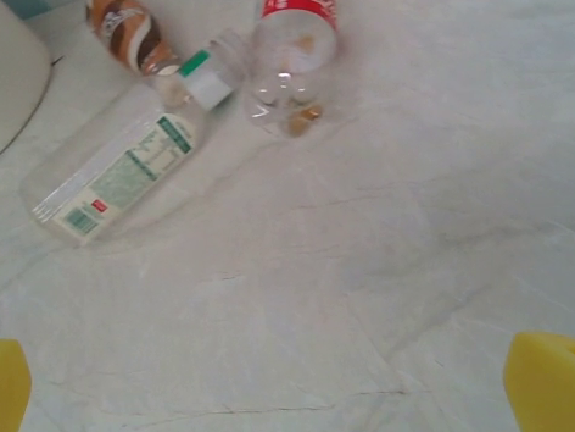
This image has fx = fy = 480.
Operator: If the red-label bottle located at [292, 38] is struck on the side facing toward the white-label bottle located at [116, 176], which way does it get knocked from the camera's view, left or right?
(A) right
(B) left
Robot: (A)
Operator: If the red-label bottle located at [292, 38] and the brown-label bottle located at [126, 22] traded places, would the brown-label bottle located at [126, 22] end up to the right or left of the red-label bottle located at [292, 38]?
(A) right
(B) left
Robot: (A)
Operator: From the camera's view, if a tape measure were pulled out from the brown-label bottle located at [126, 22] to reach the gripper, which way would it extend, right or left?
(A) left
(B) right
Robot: (B)
